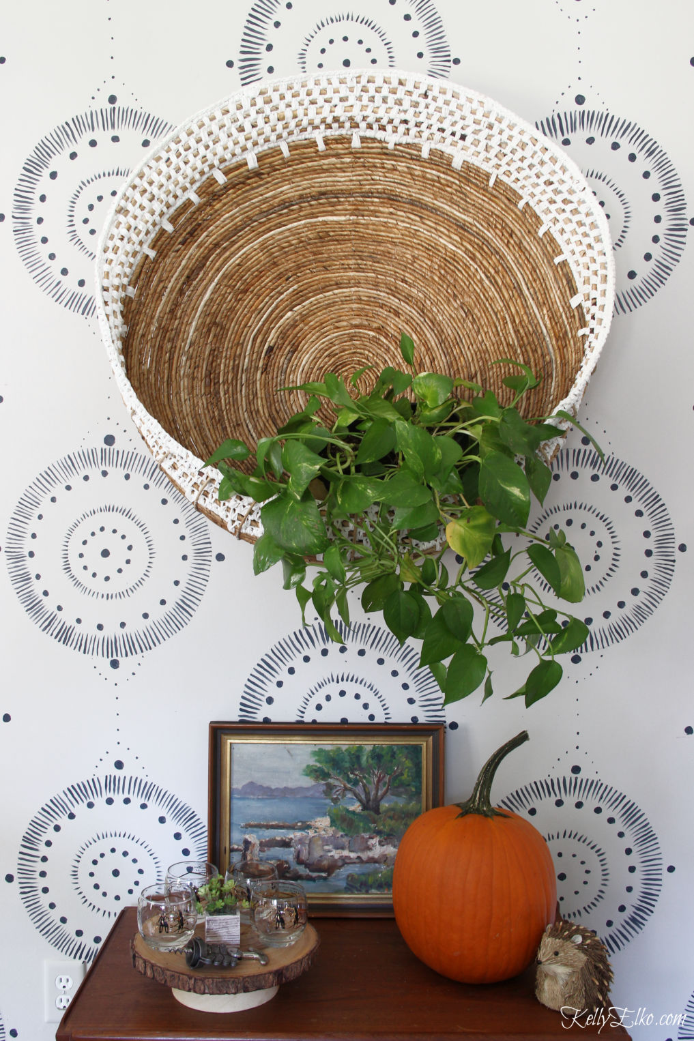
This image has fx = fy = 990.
From the orange pumpkin located at (474, 885), how far is the straw hedgehog figurine located at (572, 968)? Report lengths in feet. Tell me briefly. Just about 0.5 feet.
need width of the straw hedgehog figurine
Report lengths in feet. Tell me briefly. Probably around 0.3 feet.
Judging by the image, how wide do you think the orange pumpkin is? Report lengths in feet. Tell me briefly. Probably around 0.7 feet.
Do you think the wood slice serving tray or the orange pumpkin is bigger in real life? Tell me briefly. The orange pumpkin is physically larger.
Tell me the width of the clear drinking glass located at (167, 915) in the real world. Report lengths in feet. Tell me briefly. Just about 0.3 feet.
